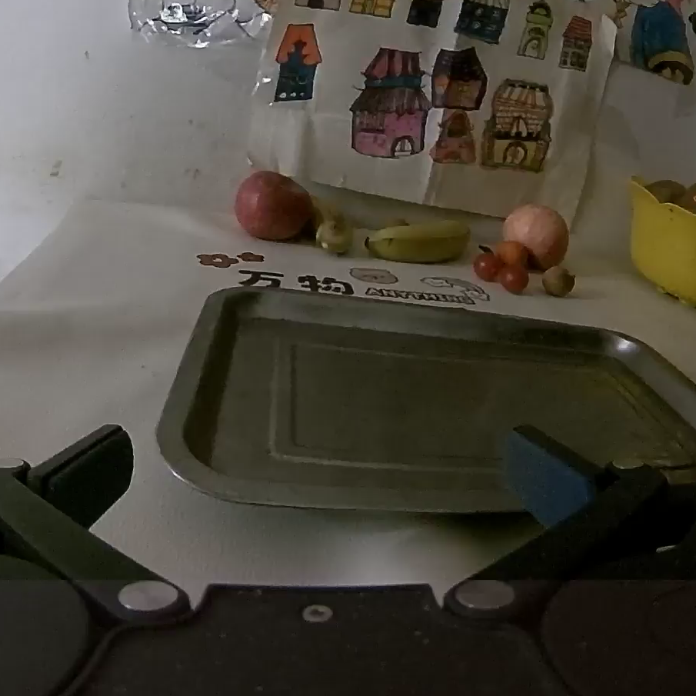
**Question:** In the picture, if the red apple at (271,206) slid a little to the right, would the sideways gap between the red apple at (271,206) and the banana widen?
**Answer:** No

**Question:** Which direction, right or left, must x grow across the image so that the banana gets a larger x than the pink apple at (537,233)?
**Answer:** Left

